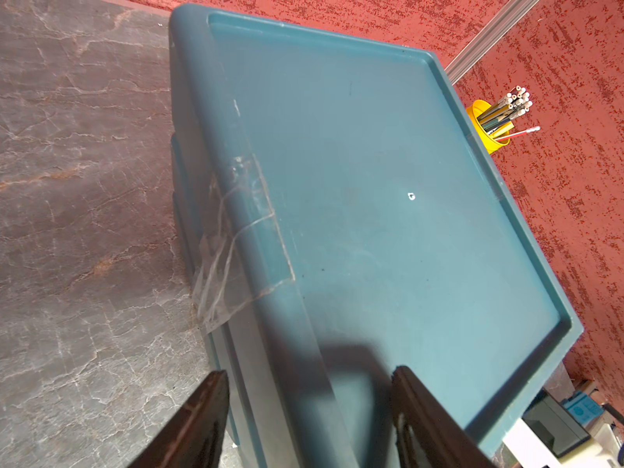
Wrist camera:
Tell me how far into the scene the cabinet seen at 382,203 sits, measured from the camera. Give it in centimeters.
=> Estimated at 12.9 centimeters.
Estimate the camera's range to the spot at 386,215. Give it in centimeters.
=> It's roughly 12.7 centimeters from the lens.
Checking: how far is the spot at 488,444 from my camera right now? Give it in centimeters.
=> The spot at 488,444 sits about 10.3 centimeters away.
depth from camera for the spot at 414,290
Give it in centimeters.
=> It's about 11.9 centimeters away.
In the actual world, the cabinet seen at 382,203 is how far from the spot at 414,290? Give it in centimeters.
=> Roughly 4.1 centimeters.
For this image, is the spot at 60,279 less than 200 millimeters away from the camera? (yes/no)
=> No.
